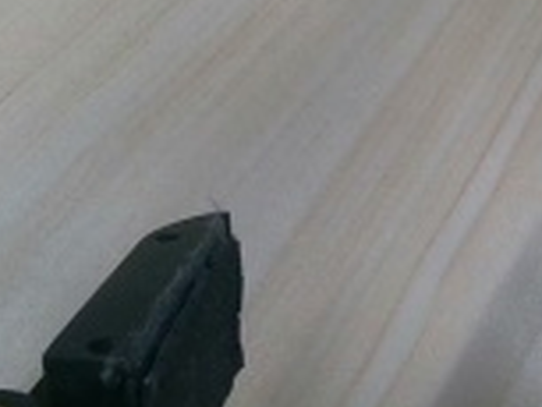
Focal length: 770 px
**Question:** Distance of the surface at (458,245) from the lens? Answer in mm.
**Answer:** I'd estimate 138 mm.

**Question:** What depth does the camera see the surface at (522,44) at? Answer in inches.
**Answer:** About 6.1 in.

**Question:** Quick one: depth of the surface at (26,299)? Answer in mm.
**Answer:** About 136 mm.

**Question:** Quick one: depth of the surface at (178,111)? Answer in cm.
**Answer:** Its depth is about 14.9 cm.

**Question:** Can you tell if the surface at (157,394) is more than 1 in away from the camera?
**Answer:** yes

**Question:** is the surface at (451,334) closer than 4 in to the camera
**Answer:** no

